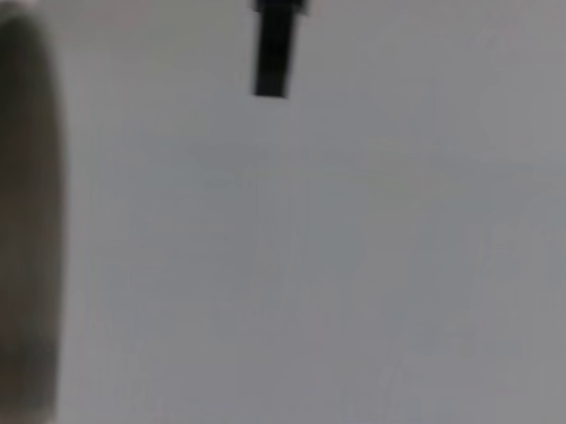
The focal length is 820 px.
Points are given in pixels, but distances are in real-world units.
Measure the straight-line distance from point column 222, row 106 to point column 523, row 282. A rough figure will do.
22 cm
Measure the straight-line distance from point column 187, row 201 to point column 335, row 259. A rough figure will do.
10 cm
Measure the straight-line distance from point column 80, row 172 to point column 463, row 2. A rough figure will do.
26 cm
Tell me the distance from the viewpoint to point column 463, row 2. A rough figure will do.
51 cm
